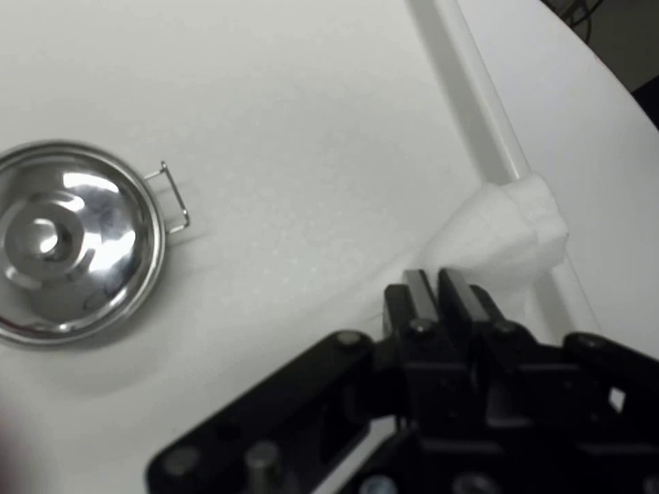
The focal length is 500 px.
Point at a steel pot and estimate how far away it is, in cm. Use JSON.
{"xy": [55, 230], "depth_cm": 25.4}
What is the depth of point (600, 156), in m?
0.322
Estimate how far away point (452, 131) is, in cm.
30.5
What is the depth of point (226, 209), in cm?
28.8
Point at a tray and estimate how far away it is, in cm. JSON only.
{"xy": [315, 110], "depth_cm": 30.2}
